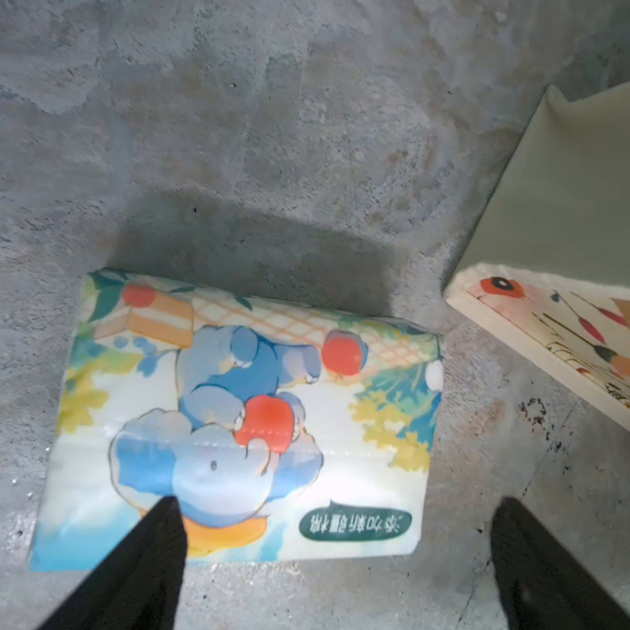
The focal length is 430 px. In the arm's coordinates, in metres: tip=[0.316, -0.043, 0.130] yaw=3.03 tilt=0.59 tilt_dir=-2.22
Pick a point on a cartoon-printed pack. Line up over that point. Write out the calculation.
Cartoon-printed pack: at (262, 408)
Spot straight below the gripper: (281, 420)
Gap right in the picture: about -0.007 m
Gap up in the picture: about 0.004 m
Picture right, in the arm's axes = (cos(yaw), sin(yaw)) = (cos(3.03), sin(3.03)) = (-0.994, 0.111)
Picture up, in the arm's axes = (-sin(yaw), cos(yaw)) = (-0.111, -0.994)
Move = gap right * picture right + gap up * picture up = -0.007 * (-0.994, 0.111) + 0.004 * (-0.111, -0.994) = (0.007, -0.005) m
Goal = tip + move = (0.316, -0.043) + (0.007, -0.005) = (0.323, -0.048) m
Length of the move = sqrt(0.007^2 + (-0.005)^2) = 0.009 m
Lined up to begin with (within 0.02 m)? 0.009 < 0.02, so yes
